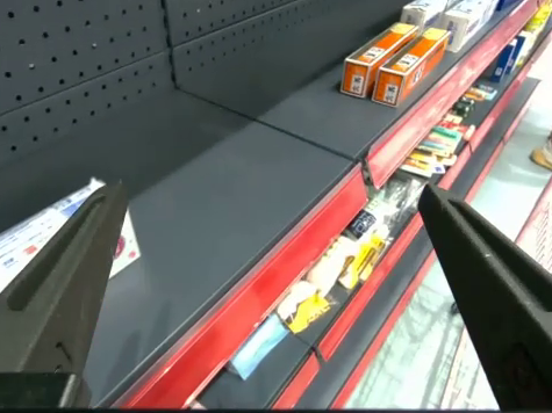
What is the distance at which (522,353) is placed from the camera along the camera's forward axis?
8.5 centimetres

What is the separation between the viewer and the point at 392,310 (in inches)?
47.28

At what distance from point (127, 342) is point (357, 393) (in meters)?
1.045

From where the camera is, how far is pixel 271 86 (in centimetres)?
56.1

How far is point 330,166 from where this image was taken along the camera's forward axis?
0.414m

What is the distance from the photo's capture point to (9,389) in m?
0.060

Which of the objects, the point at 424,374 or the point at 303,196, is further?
the point at 424,374

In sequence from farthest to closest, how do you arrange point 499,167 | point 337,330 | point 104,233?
1. point 499,167
2. point 337,330
3. point 104,233

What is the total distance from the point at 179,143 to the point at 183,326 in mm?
246

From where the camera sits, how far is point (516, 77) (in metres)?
1.563

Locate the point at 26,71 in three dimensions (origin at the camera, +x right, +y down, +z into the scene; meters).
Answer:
(-0.272, -0.147, 0.398)

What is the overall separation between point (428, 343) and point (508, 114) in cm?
145.3

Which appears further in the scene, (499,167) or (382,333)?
(499,167)

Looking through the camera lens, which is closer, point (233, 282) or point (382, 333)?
point (233, 282)

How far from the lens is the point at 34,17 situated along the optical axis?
1.272 ft

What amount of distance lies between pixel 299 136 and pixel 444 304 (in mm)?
1160

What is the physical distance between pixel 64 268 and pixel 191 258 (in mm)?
231

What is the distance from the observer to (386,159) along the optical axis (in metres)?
0.457

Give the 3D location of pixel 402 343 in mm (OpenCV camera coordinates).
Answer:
(403, 444, 1263)

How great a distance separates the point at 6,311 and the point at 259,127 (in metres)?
0.420

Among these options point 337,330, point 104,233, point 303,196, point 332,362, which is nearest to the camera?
point 104,233

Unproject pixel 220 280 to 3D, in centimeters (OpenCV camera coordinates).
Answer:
(-4.5, 5.8, 29.9)

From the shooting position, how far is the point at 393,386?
1165 millimetres
